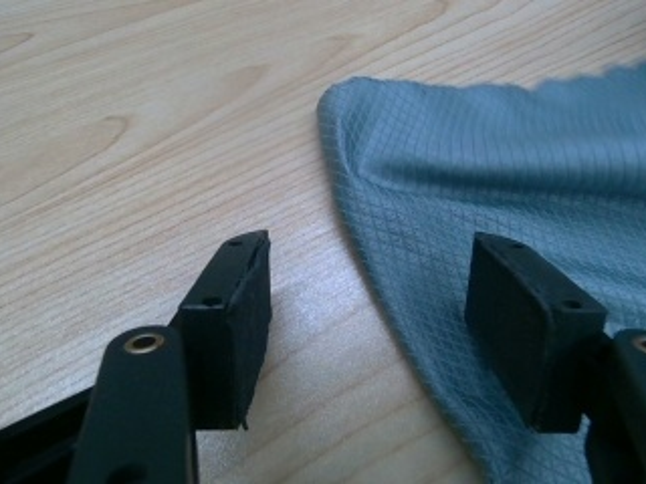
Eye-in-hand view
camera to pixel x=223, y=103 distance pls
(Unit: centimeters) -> Approximately 14.8 centimeters.
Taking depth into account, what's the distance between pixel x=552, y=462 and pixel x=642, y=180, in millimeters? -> My estimate is 73 millimeters.
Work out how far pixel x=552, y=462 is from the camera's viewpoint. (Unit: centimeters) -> About 7.8 centimeters from the camera.
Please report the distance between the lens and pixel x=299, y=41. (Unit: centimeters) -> 16.6 centimeters from the camera.
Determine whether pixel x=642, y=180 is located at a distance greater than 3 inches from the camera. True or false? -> true
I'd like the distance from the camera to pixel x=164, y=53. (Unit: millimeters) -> Pixel x=164, y=53 sits about 162 millimeters away.
